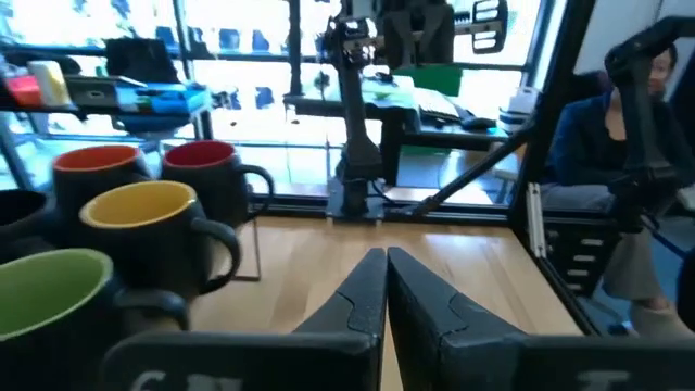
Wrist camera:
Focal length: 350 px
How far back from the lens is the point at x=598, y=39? 2.75 m, roughly.
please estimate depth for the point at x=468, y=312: Close to 0.07 m.
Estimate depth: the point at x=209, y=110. I'd estimate 2.21 m.
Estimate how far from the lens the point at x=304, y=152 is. I'd say 3.02 m.
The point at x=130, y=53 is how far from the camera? 2.88 m, roughly.
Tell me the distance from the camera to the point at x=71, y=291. About 0.24 m from the camera.
